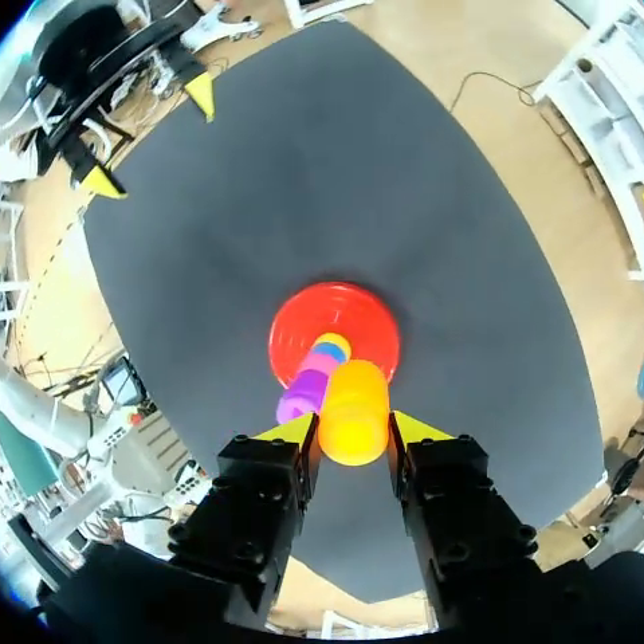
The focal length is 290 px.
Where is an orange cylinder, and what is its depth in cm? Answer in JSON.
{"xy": [354, 415], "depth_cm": 11.0}
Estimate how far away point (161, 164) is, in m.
0.347
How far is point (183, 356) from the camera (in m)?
0.380
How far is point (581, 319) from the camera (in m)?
1.074
